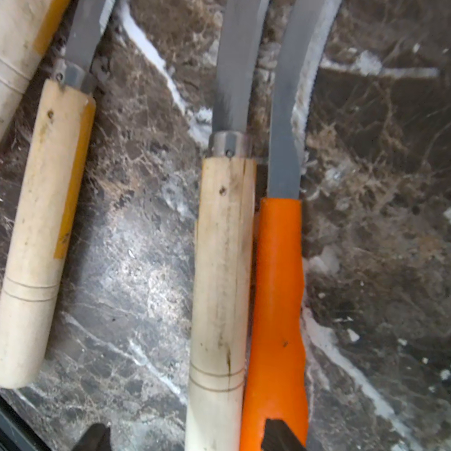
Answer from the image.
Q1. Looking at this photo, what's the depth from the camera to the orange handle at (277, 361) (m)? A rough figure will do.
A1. Around 0.12 meters

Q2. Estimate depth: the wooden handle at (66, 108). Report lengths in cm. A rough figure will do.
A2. Around 12 centimeters

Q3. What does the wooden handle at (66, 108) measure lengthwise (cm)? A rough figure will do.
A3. Around 13 centimeters

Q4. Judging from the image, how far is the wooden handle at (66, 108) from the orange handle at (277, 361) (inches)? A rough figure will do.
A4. Around 5 inches

